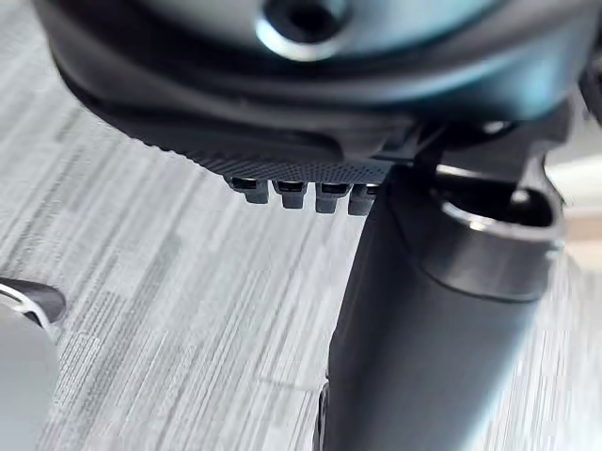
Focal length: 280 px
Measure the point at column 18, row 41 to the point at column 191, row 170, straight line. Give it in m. Approximately 0.322 m
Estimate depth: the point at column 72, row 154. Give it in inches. Approximately 18.3 in
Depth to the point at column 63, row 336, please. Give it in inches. Approximately 17.8 in
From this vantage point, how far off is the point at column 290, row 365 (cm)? Approximately 67.2 cm
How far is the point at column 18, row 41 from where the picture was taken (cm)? Approximately 42.5 cm
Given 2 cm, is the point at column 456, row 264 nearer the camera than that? No
